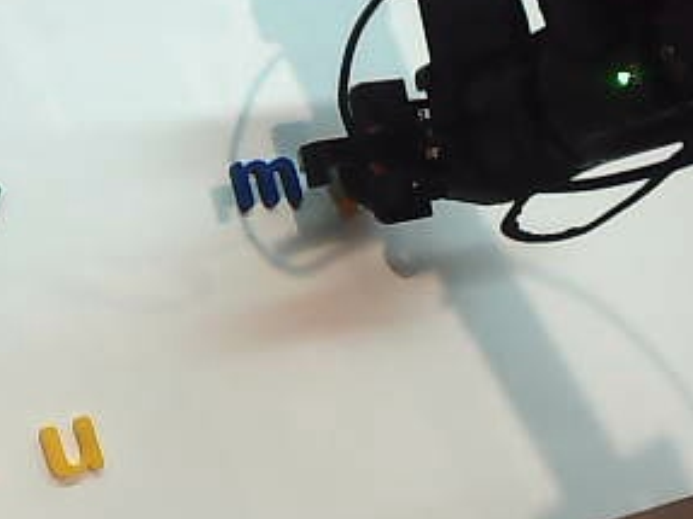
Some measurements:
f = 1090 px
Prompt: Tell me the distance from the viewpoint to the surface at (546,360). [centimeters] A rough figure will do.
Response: 58 centimeters

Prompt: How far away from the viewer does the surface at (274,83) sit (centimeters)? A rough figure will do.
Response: 54 centimeters

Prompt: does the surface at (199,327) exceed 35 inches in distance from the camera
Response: no

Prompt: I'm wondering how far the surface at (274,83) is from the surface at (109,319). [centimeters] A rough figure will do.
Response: 15 centimeters

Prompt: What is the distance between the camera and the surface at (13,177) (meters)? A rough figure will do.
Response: 0.46 meters

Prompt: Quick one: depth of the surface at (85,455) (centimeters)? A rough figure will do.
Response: 45 centimeters

